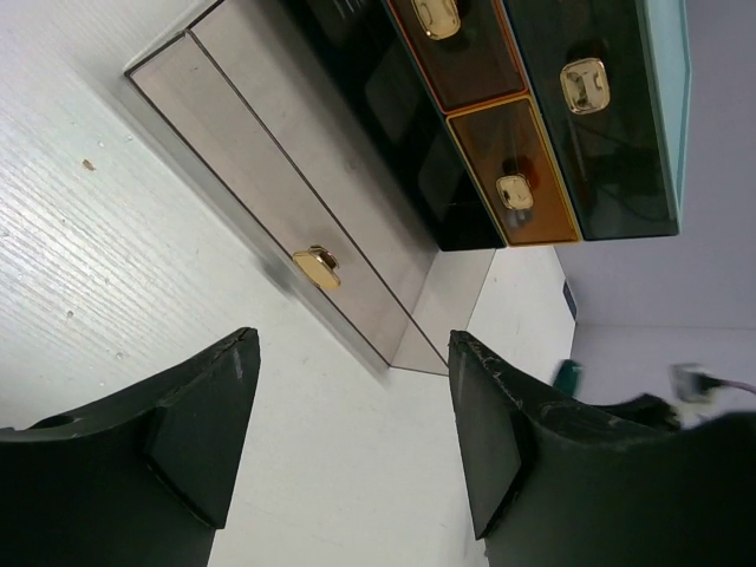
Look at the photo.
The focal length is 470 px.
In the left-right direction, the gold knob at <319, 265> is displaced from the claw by 30 mm left.
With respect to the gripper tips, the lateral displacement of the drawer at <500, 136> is 110 mm right.
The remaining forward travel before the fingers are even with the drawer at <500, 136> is 252 mm.
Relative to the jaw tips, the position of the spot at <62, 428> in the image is lower.
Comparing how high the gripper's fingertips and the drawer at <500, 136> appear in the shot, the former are lower.
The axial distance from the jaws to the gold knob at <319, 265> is 134 mm.
